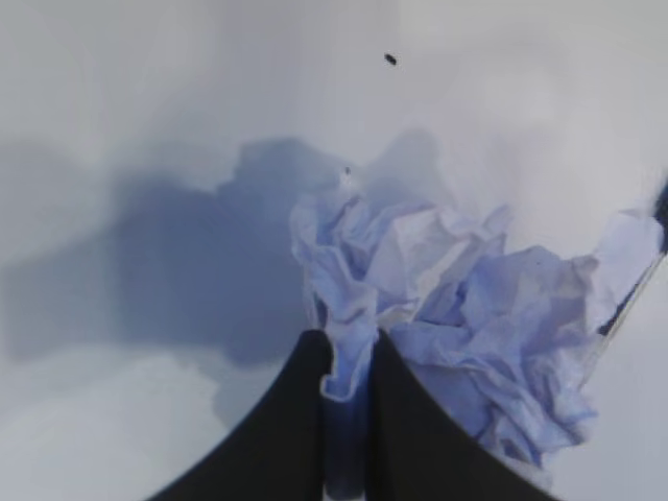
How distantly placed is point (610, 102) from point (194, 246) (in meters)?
0.163

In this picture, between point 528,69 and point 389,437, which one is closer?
point 389,437

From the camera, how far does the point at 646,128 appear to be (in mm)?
207

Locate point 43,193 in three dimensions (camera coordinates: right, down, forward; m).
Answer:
(-0.068, -0.009, 0.121)

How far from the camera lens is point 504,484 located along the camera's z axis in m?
0.064

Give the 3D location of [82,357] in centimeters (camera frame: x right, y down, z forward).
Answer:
(-6.2, 3.1, 12.8)

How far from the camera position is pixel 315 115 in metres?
0.147

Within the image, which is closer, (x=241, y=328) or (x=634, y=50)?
(x=241, y=328)

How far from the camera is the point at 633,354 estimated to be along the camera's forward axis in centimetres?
22.0

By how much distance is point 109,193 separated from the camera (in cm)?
12.6

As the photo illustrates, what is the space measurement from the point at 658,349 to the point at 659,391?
21mm

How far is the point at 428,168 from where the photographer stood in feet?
0.541

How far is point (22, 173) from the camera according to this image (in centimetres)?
11.8

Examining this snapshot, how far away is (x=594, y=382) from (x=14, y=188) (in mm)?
214

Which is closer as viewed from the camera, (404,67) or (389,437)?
(389,437)

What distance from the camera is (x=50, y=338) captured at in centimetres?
12.5

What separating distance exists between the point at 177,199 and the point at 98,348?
1.65 inches
